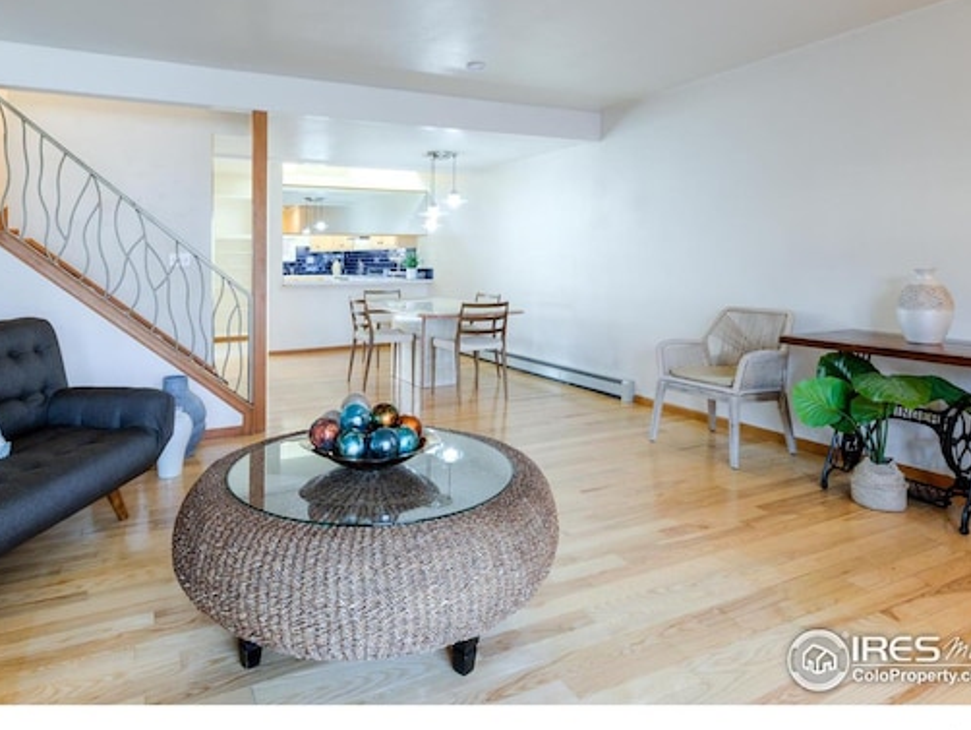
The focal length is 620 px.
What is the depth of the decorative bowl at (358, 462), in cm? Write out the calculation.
Opposite edges: (301, 445), (428, 446)
Real span ≈ 38.6 cm
Span in pixels = √((428 - 301)² + (446 - 445)²) = 127 px
Depth = focal length · real span / span in pixels = 620 · 38.6 / 127 = 188.4 cm
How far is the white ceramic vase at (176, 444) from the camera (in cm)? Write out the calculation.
Opposite edges: (186, 412), (162, 480)
Real span ≈ 38.5 cm
Span in pixels = √((186 - 162)² + (480 - 412)²) = 72 px
Depth = focal length · real span / span in pixels = 620 · 38.5 / 72 = 331.5 cm
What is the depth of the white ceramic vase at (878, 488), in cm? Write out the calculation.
Opposite edges: (849, 485), (907, 485)
Real span ≈ 27.1 cm
Span in pixels = 907 - 849 = 58 px
Depth = focal length · real span / span in pixels = 620 · 27.1 / 58 = 289.7 cm
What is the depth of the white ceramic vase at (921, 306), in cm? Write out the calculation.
Opposite edges: (925, 268), (925, 344)
Real span ≈ 35.2 cm
Span in pixels = 344 - 268 = 76 px
Depth = focal length · real span / span in pixels = 620 · 35.2 / 76 = 287.2 cm
